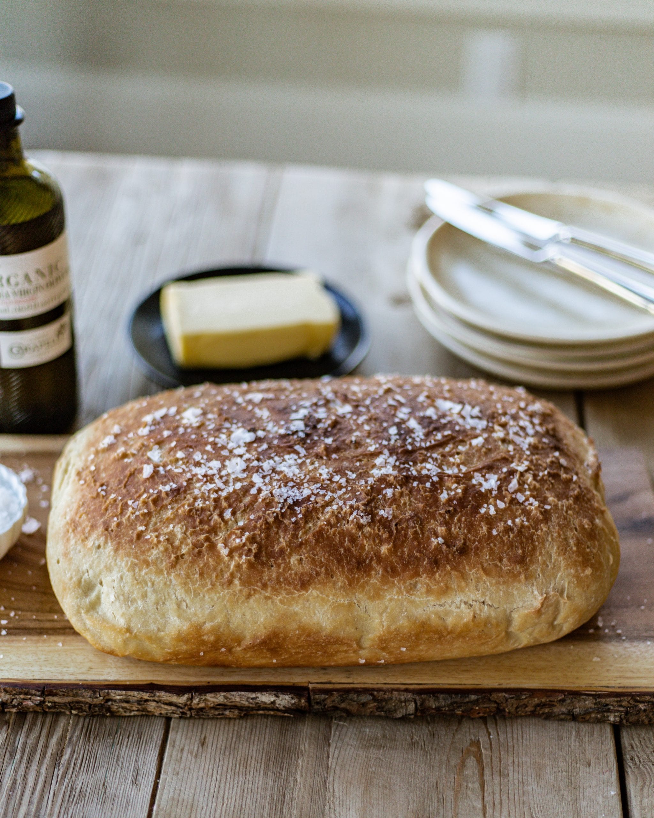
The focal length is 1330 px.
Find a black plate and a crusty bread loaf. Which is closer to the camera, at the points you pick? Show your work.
Black plate: pixel (294, 368), depth ~ 87.4 cm
Crusty bread loaf: pixel (329, 523), depth ~ 66.9 cm
Compare the depths: 66.9 < 87.4
Closer: crusty bread loaf
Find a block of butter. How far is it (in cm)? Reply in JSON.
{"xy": [248, 320], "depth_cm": 86.5}
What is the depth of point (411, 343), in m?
0.928
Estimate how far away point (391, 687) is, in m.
0.672
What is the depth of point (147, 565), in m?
0.664
